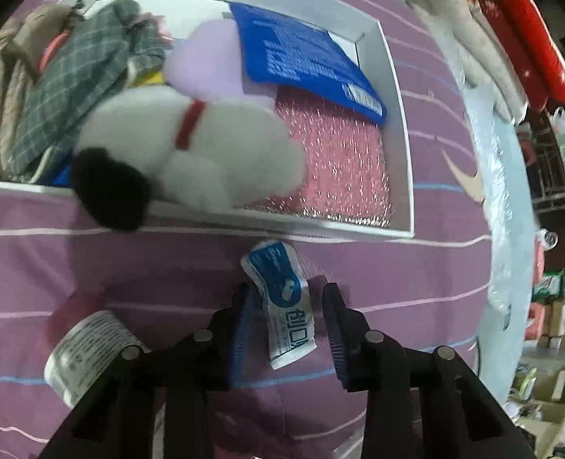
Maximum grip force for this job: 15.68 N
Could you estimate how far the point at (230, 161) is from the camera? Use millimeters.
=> 64 millimetres
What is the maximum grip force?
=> 15.68 N
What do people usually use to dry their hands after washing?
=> A towel
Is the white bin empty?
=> No, it holds several items.
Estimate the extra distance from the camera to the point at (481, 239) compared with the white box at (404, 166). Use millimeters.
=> 45 millimetres
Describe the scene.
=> A black gripper is over a small blue and white packet lying on a purple striped cloth. Above it is a white bin holding a grey plush toy, folded fabric, a blue packet and other items. More clutter is visible off the right side of the cloth.
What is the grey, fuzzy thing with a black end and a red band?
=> A plush toy
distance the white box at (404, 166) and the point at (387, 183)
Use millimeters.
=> 15 millimetres
